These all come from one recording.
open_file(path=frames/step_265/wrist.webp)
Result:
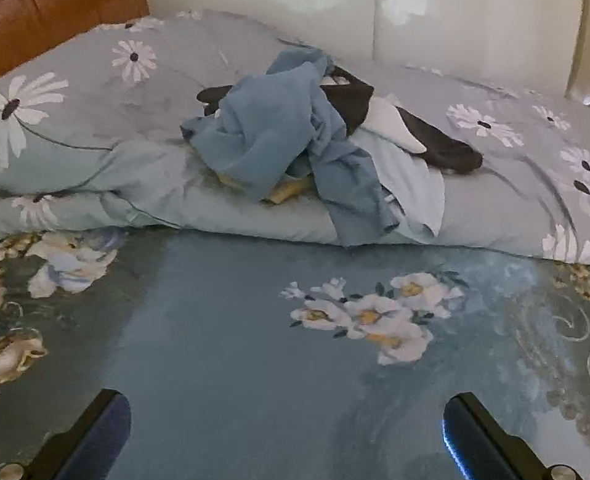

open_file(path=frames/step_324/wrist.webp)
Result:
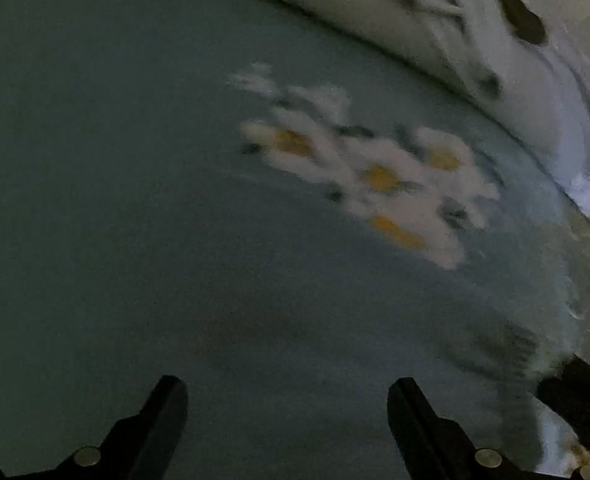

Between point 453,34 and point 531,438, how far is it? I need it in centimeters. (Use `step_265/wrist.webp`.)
~170 centimetres

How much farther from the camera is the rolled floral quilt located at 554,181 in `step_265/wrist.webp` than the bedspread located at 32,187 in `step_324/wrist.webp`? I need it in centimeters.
42 centimetres

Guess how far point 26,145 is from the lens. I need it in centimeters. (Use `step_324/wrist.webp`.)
~15 centimetres

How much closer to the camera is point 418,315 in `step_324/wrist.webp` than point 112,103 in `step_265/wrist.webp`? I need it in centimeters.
44 centimetres

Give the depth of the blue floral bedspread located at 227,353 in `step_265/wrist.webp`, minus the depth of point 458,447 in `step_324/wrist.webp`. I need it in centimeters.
32 centimetres

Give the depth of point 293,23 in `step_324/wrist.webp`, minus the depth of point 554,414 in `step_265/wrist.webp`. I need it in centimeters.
-6 centimetres

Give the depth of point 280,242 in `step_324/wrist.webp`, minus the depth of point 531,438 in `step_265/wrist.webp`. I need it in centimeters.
-10 centimetres

